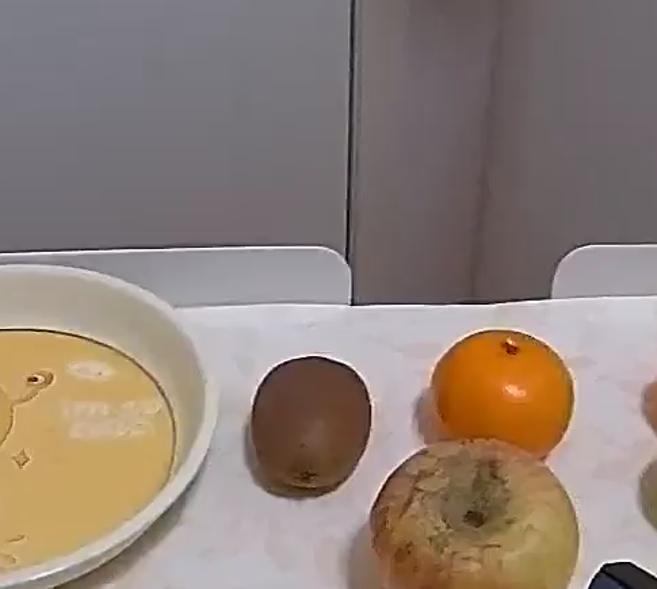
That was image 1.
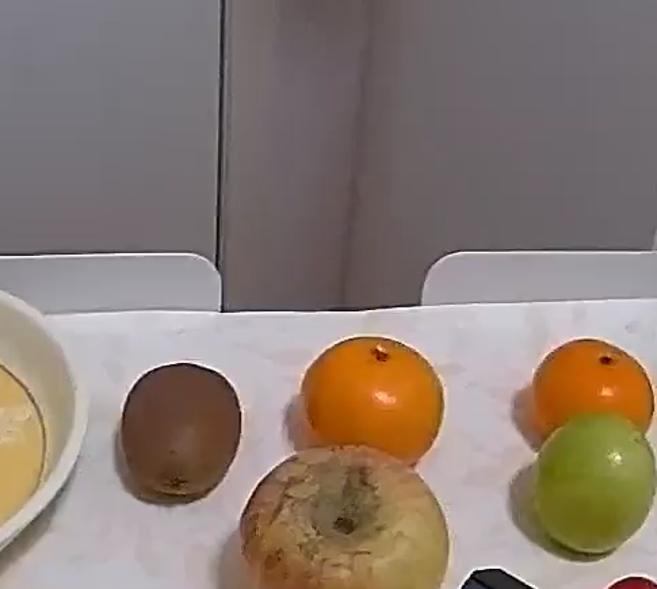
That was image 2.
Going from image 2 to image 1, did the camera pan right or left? left
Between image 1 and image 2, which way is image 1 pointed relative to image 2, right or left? left
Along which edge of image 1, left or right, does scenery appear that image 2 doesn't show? left
